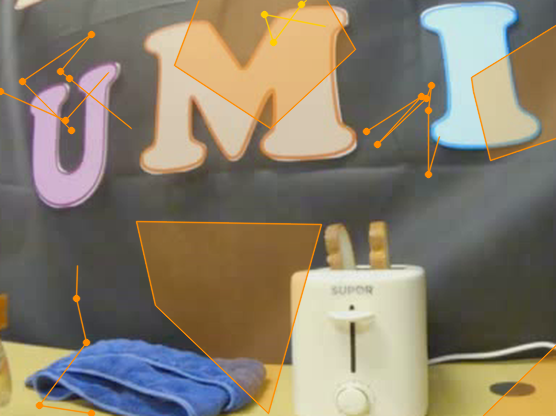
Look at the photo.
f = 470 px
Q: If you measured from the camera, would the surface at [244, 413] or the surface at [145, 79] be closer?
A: the surface at [244, 413]
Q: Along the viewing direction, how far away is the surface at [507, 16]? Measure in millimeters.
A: 706 mm
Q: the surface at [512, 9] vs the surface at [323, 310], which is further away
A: the surface at [512, 9]
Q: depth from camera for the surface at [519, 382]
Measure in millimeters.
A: 518 mm
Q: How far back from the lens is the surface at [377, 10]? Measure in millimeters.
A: 784 mm
